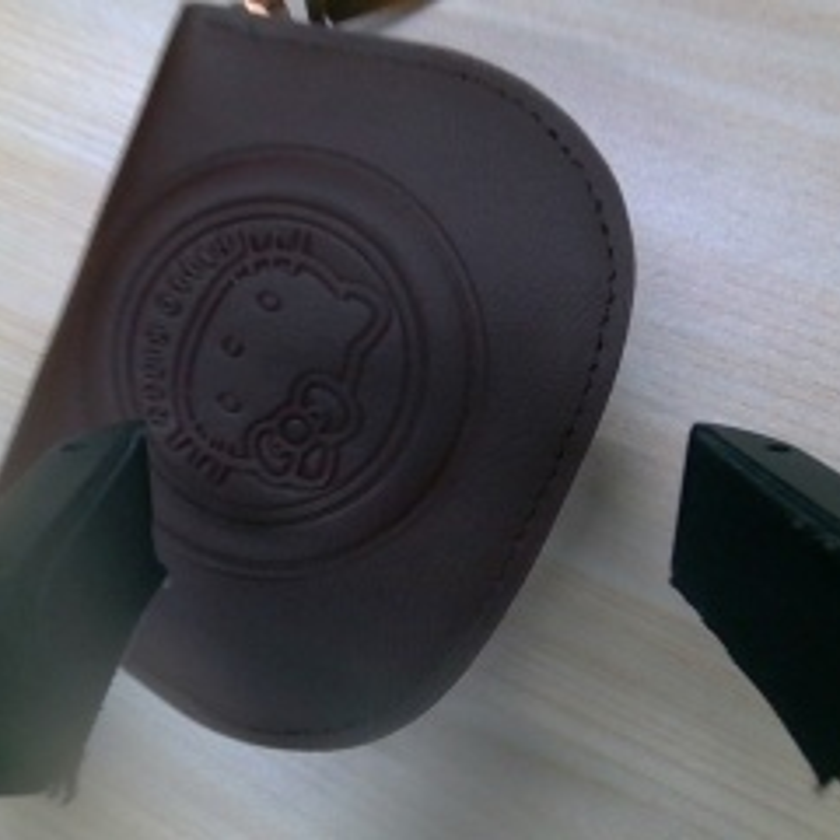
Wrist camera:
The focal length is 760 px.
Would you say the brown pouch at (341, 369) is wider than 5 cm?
yes
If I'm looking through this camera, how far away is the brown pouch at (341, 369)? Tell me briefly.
Along the camera's viewing axis, the brown pouch at (341, 369) is 113 mm out.
